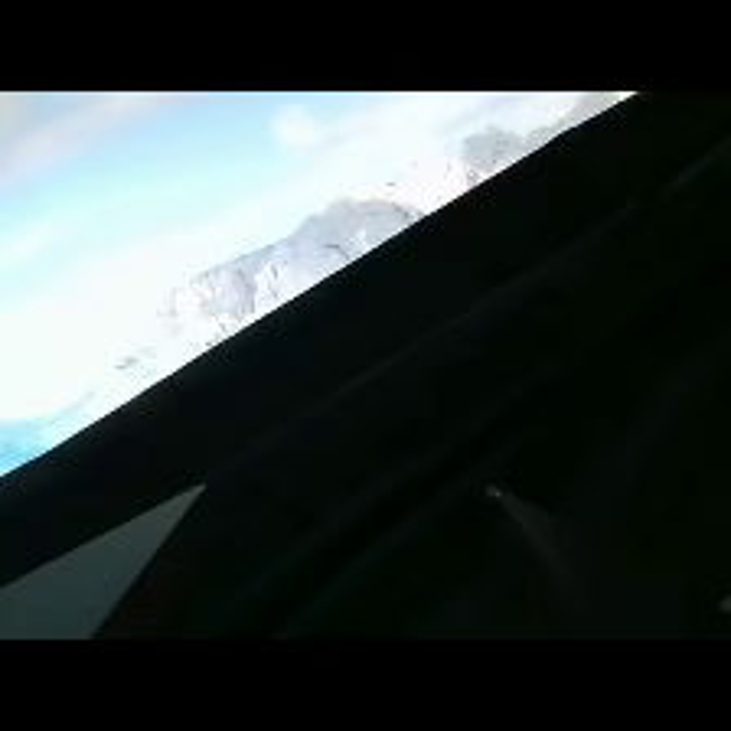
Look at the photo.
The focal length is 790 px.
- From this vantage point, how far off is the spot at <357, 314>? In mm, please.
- Roughly 426 mm
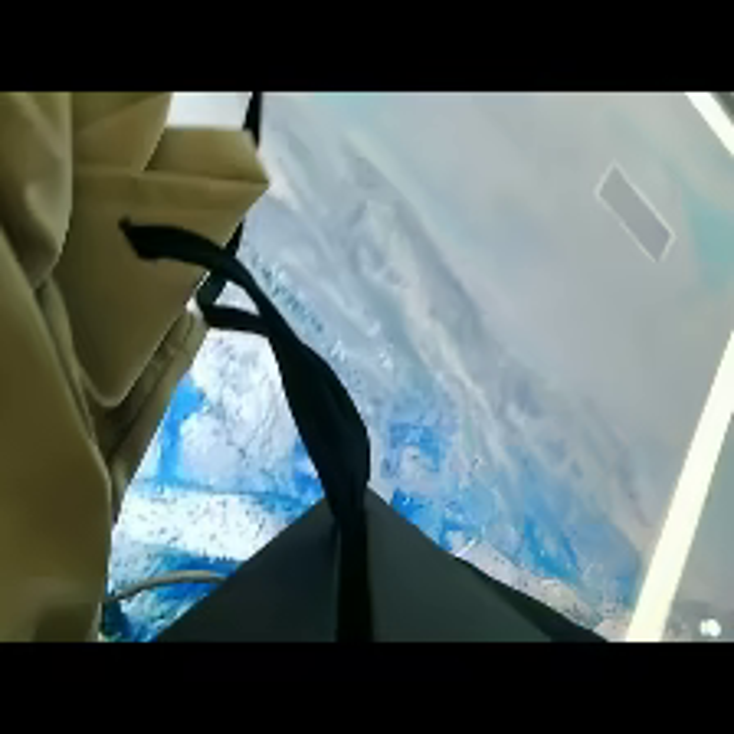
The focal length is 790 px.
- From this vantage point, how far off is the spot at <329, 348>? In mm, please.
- Roughly 422 mm
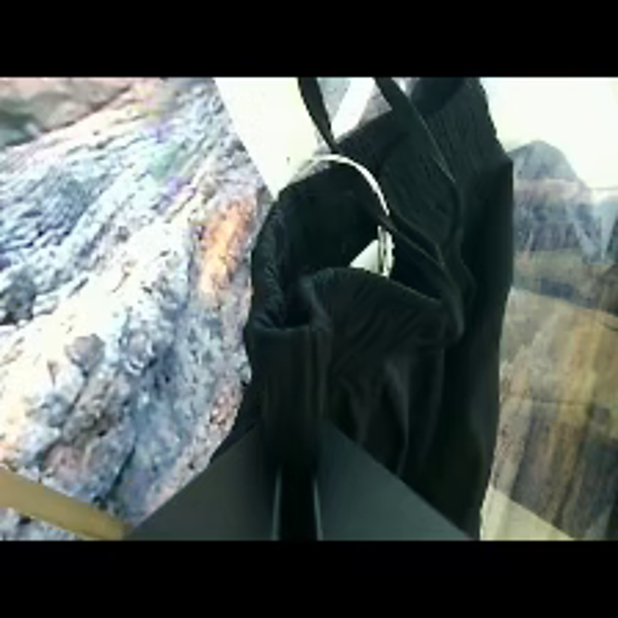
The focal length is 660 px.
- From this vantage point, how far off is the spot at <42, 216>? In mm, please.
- Roughly 212 mm
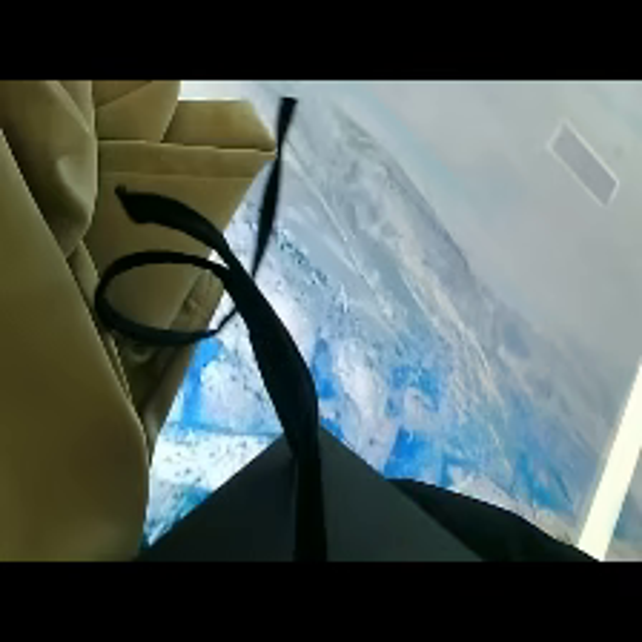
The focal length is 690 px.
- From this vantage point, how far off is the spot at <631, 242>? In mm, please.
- Roughly 538 mm
